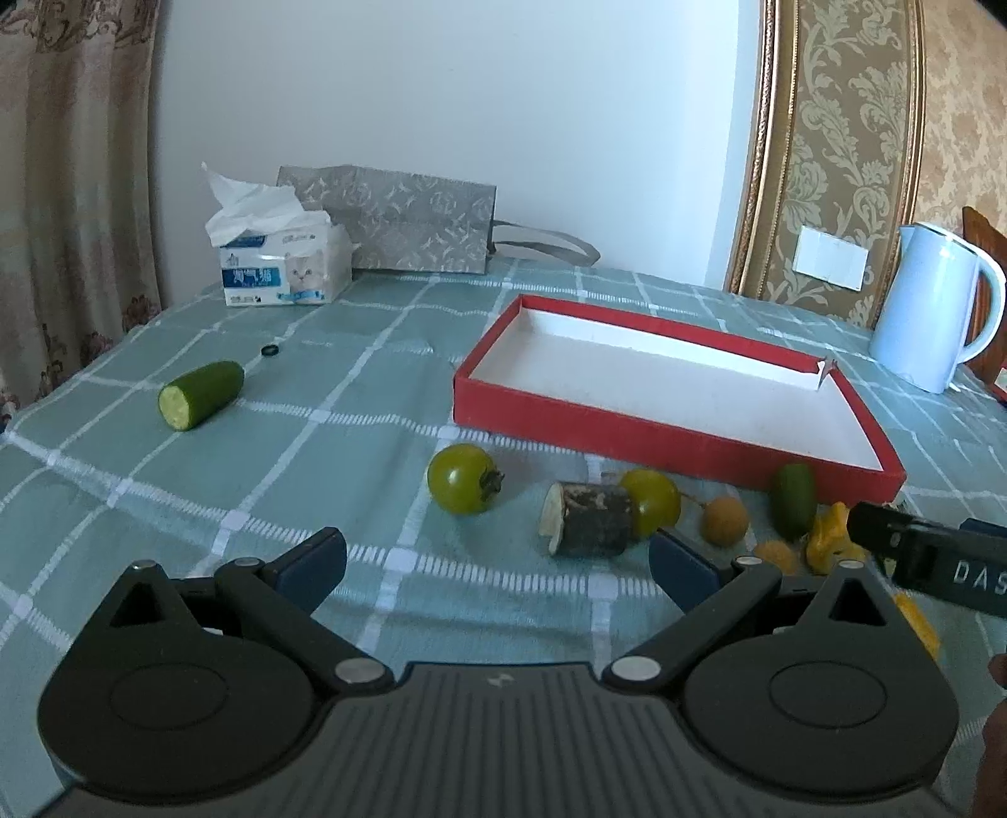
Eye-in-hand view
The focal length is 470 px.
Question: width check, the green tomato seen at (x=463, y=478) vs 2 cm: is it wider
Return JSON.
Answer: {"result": true}

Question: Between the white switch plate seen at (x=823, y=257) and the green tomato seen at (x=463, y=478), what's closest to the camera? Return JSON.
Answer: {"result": "green tomato"}

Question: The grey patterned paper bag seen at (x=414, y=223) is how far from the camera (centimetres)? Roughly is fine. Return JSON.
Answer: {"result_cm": 54}

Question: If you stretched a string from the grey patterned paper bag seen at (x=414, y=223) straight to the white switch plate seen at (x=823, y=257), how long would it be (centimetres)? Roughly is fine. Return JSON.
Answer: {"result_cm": 72}

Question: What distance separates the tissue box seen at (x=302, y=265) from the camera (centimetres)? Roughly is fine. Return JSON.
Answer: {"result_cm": 44}

